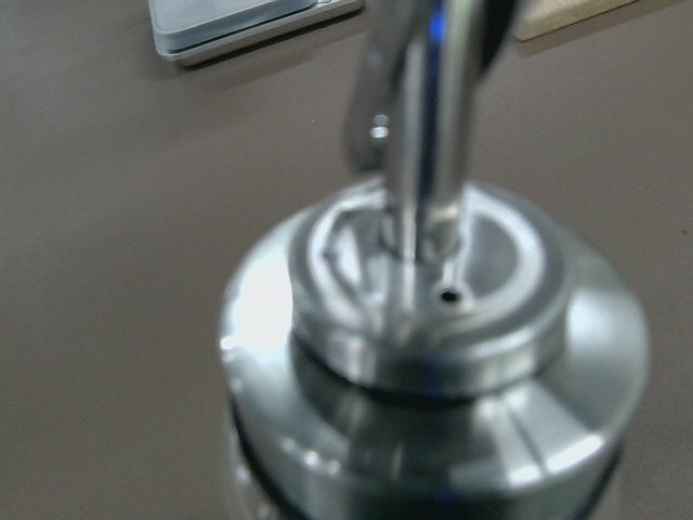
From the camera's point of view, which is nearer: pixel x=649, y=375 or pixel x=62, y=261?
=> pixel x=649, y=375
